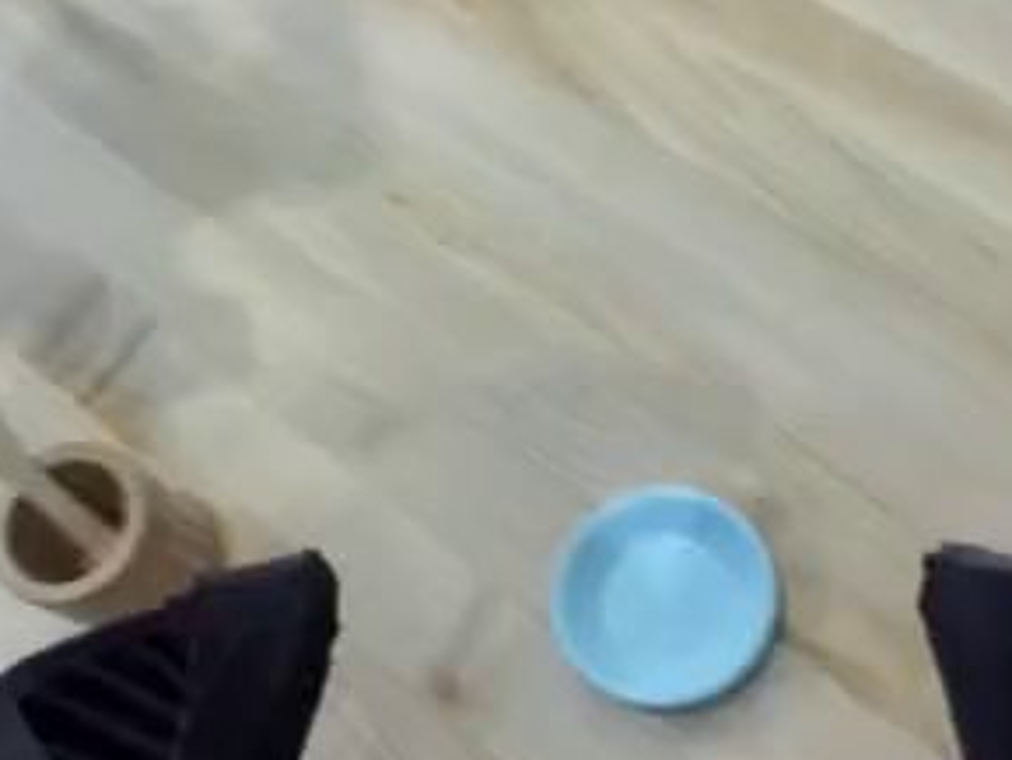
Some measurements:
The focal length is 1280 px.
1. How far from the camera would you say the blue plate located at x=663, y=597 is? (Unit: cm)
around 45.3 centimeters
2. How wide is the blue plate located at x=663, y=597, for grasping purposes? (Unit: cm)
around 8.1 centimeters
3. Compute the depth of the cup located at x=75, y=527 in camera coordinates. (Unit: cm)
around 45.4 centimeters
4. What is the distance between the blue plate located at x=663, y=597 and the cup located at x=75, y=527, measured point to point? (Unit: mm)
around 210 millimeters
